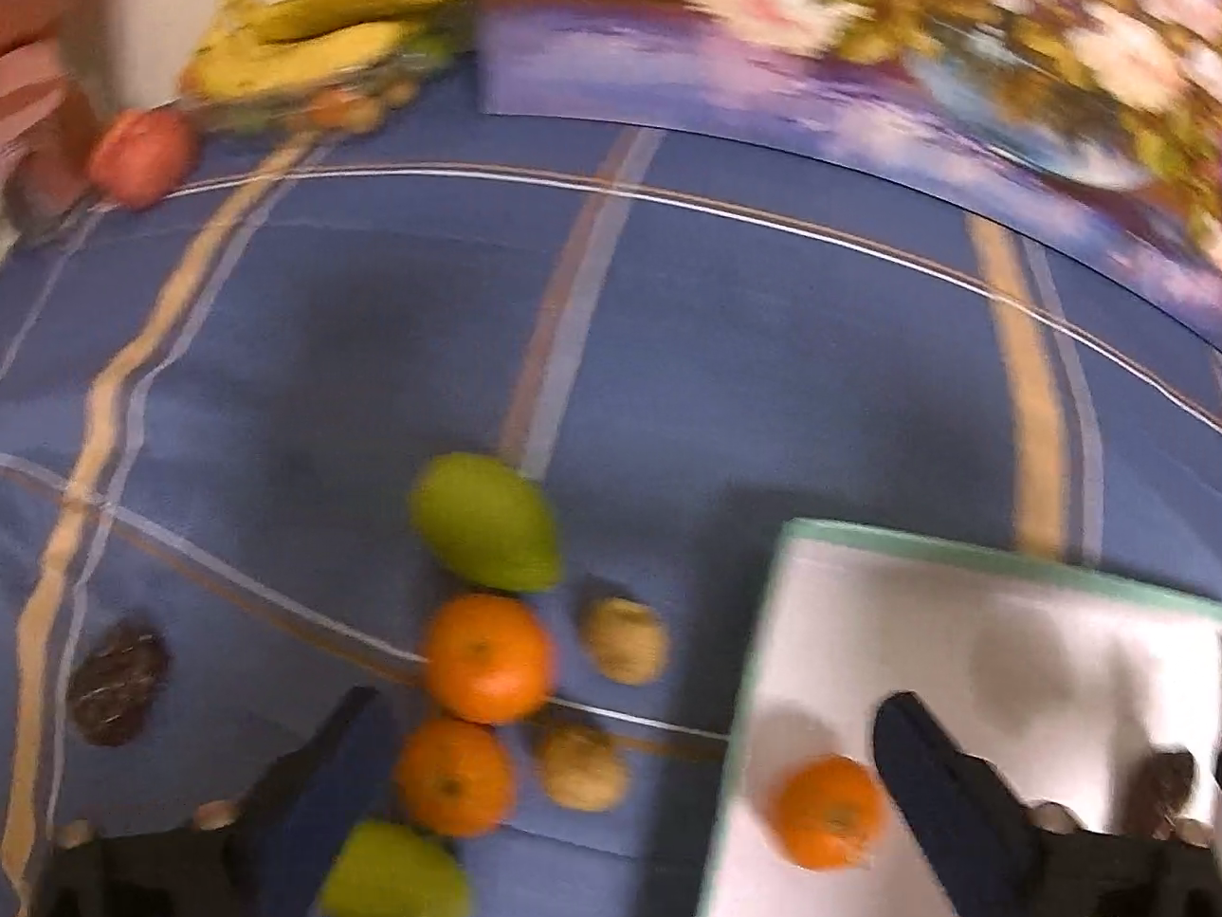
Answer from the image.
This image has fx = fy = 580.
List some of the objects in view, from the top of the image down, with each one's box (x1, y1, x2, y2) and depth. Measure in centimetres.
orange fruit: [306, 87, 359, 130], 25.9 cm
green lemon: [410, 452, 561, 593], 16.2 cm
orange fruit: [424, 593, 555, 724], 15.2 cm
orange fruit: [393, 717, 516, 837], 14.3 cm
orange fruit: [768, 755, 886, 871], 13.6 cm

